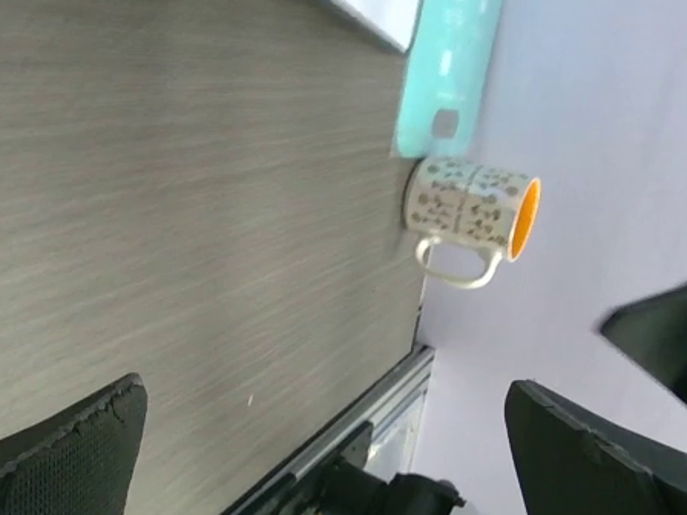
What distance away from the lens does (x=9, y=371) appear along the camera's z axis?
27.7 centimetres

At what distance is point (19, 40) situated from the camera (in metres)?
0.245

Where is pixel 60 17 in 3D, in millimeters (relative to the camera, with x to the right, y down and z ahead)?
(-119, -100, 258)

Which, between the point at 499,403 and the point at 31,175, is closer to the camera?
the point at 31,175

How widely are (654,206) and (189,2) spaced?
1.998ft

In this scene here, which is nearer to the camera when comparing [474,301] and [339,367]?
[339,367]

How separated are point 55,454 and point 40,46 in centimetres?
21.2

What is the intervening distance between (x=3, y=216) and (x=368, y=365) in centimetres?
48.7

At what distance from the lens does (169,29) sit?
310 millimetres

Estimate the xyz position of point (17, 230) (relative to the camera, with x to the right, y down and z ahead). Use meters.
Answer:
(-0.143, -0.012, 0.264)

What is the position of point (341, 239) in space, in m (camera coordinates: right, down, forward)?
(-0.002, -0.015, 0.538)

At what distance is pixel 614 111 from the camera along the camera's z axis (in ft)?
2.365

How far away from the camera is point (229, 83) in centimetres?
35.9

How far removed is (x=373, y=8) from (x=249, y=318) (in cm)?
23.3

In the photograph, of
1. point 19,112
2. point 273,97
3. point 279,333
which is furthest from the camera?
point 279,333

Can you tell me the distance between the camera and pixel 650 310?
249mm

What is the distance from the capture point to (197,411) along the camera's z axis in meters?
0.417

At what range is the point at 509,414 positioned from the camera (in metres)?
0.141

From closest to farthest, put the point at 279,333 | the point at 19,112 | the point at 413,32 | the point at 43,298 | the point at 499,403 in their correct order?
the point at 19,112 < the point at 43,298 < the point at 279,333 < the point at 413,32 < the point at 499,403

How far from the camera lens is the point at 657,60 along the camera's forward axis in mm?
688

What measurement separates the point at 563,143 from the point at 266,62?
0.493 m

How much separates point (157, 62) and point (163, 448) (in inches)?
9.57

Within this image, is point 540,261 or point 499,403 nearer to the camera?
point 540,261
